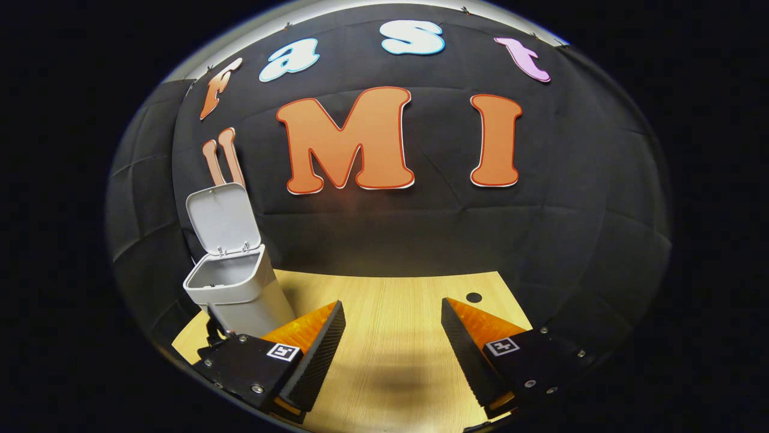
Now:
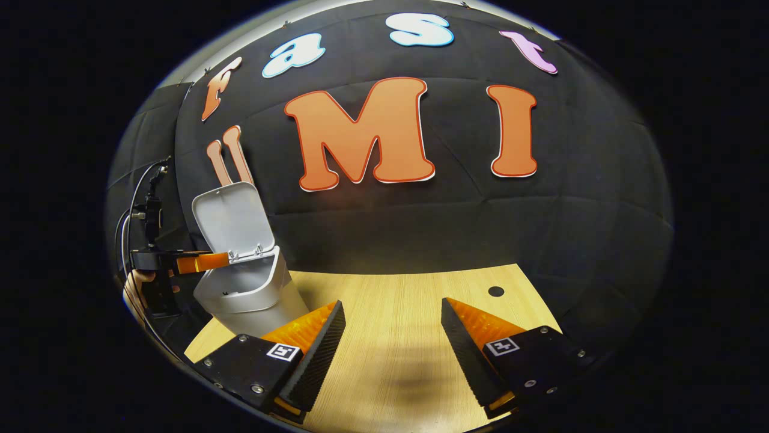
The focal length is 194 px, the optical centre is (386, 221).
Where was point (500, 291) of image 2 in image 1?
[478, 297]
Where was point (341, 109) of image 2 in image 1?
[328, 116]
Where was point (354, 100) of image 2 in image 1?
[341, 108]
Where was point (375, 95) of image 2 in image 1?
[360, 105]
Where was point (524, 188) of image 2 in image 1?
[504, 198]
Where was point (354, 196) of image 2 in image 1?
[338, 201]
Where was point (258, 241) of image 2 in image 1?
[245, 239]
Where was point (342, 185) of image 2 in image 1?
[327, 190]
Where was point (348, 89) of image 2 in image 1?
[336, 98]
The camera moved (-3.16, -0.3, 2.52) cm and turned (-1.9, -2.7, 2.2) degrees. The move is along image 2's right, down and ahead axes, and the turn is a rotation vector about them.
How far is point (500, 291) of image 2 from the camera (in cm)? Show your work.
In image 1: (478, 297)
Lens distortion: too large to triangulate
Depth ≈ 52.7 cm
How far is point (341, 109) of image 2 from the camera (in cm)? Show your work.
In image 1: (328, 116)
Lens distortion: too large to triangulate
Depth ≈ 43.0 cm
